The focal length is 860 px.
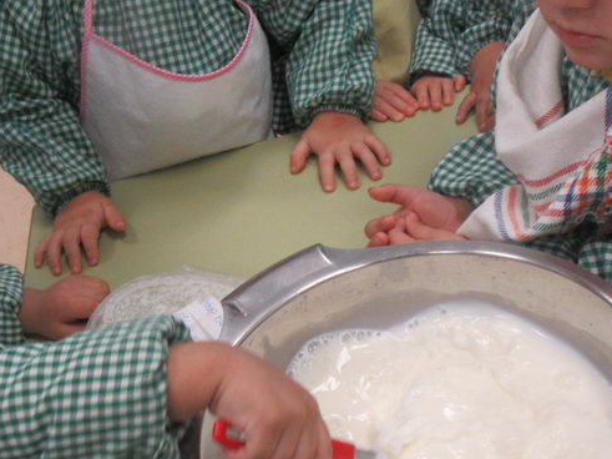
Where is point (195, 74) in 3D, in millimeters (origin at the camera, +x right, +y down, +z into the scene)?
(-144, -198, 1133)

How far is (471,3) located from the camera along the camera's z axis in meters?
1.33

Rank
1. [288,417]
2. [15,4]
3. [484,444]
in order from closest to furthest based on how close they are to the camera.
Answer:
[288,417] → [484,444] → [15,4]

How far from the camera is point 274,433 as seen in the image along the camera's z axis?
0.60 meters

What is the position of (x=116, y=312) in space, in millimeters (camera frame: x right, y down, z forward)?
(-201, 88, 903)

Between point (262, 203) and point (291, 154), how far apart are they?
0.32 feet

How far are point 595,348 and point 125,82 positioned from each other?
0.67 metres

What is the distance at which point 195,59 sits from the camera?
1140mm

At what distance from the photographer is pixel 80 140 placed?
3.72 feet

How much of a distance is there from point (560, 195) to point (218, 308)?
0.34 metres

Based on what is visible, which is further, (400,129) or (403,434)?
(400,129)

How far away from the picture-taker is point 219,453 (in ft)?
2.27

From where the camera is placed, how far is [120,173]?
1.21 m

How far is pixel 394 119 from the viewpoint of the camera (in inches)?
46.1

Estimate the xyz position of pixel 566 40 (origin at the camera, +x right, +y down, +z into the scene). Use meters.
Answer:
(0.23, -0.16, 0.79)

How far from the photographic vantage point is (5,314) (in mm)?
933

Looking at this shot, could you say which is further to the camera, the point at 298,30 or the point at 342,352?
the point at 298,30

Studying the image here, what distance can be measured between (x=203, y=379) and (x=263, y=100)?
25.5 inches

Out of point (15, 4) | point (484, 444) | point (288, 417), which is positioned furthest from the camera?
point (15, 4)

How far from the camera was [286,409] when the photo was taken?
0.61 m

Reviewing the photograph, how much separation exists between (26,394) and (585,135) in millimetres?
555

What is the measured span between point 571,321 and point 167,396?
1.21 ft

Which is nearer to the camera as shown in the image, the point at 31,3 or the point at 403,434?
the point at 403,434
